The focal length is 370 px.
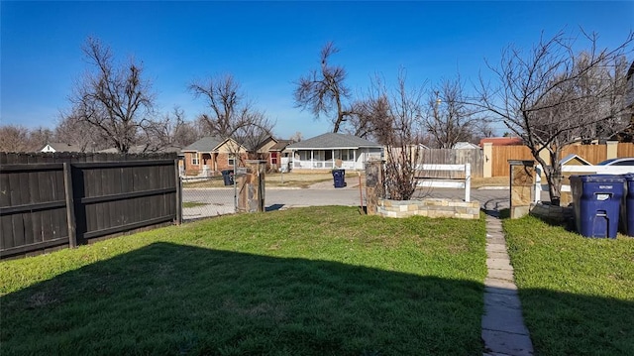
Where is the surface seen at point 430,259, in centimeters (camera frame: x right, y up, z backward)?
(162, -116, -527)

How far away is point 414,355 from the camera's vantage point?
273 cm

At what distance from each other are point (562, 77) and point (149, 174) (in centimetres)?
893

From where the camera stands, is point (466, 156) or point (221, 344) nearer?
point (221, 344)

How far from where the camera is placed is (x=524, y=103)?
294 inches

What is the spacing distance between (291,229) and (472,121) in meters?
5.01

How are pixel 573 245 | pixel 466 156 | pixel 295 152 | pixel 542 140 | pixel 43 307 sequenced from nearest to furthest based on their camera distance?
pixel 43 307, pixel 573 245, pixel 542 140, pixel 466 156, pixel 295 152

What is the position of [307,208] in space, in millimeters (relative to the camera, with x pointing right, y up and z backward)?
(-275, -897, -10773)

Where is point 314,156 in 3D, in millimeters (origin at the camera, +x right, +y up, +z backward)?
(-260, 2288, -38750)

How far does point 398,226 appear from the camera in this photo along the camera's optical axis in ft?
24.3

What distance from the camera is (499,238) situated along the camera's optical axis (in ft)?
22.0

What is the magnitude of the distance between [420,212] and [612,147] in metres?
17.2

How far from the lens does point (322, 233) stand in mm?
7035

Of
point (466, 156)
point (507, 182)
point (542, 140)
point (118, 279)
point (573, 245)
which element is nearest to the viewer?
point (118, 279)

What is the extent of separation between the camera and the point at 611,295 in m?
3.90

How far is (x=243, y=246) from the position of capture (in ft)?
20.6

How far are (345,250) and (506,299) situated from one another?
2.39 meters

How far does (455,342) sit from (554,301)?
157cm

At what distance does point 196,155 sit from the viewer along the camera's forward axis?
42.8 m

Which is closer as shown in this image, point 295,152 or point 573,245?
point 573,245

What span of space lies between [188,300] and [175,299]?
0.16 metres

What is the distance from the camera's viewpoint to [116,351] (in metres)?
2.72
